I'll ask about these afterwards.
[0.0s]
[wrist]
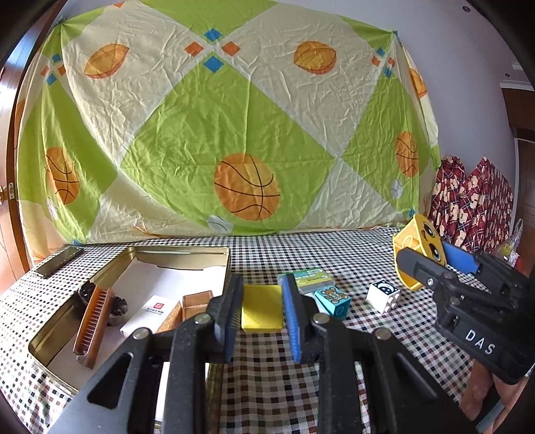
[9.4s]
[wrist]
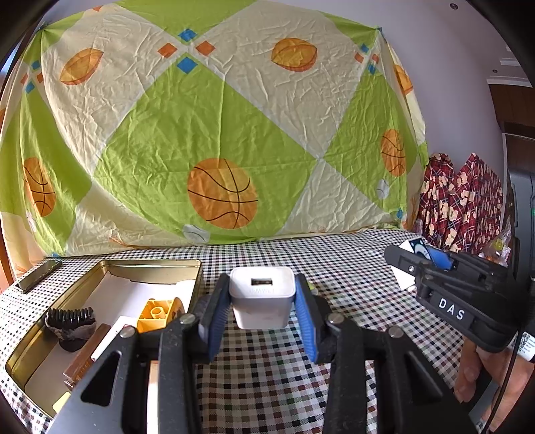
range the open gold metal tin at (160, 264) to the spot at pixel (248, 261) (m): 0.177
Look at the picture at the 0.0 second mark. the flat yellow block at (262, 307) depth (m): 0.123
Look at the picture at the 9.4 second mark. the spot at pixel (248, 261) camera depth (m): 0.410
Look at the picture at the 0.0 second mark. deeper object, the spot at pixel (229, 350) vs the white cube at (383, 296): white cube at (383, 296)
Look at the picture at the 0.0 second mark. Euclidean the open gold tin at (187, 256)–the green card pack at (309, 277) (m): 0.206
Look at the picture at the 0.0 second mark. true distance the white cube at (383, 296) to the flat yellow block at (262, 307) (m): 0.202
